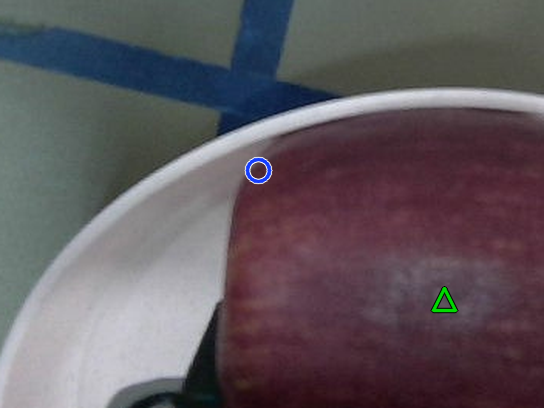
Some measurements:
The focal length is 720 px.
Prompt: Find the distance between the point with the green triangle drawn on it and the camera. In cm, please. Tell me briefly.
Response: It's roughly 10.2 centimetres from the lens.

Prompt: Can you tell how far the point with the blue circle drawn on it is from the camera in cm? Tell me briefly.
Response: It's about 12.5 centimetres away.

